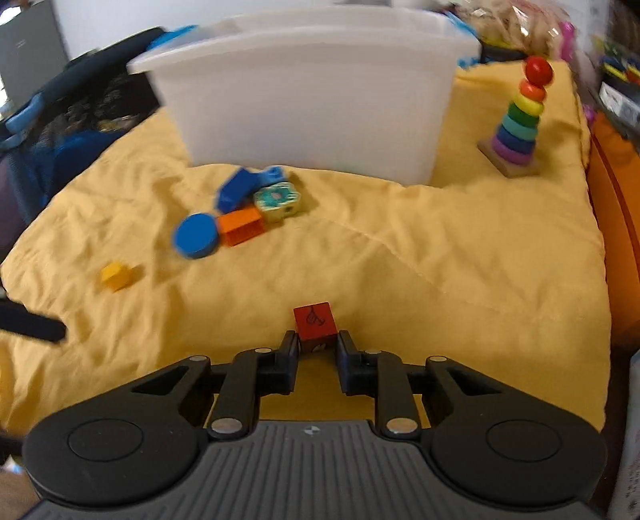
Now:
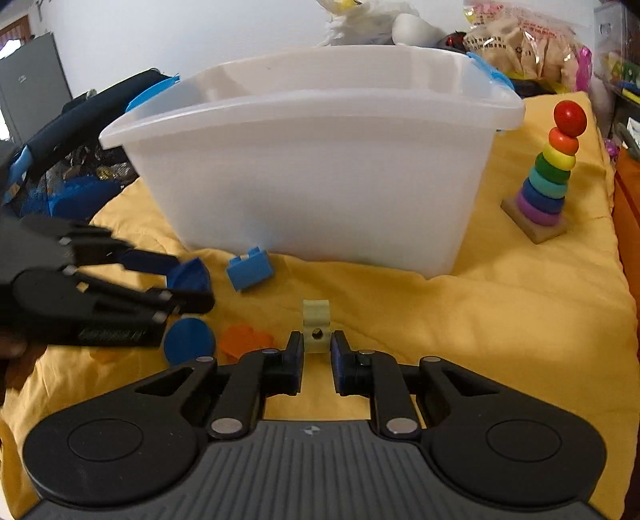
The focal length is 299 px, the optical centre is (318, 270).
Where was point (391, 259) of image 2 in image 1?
[373, 169]
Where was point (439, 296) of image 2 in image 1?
[414, 202]
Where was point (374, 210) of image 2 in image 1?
[358, 122]
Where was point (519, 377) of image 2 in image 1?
[487, 271]
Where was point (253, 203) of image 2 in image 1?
[258, 118]
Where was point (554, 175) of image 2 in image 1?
[524, 119]
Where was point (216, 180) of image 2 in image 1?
[228, 97]
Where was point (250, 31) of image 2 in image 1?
out of view
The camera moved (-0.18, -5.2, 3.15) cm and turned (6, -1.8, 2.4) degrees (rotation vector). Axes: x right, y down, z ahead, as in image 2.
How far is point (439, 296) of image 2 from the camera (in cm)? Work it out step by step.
In image 1: (414, 202)
Lens distortion: too large to triangulate
Depth ≈ 19.5 cm
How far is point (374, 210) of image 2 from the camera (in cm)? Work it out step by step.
In image 1: (358, 122)
Lens distortion: too large to triangulate
Depth ≈ 17.5 cm
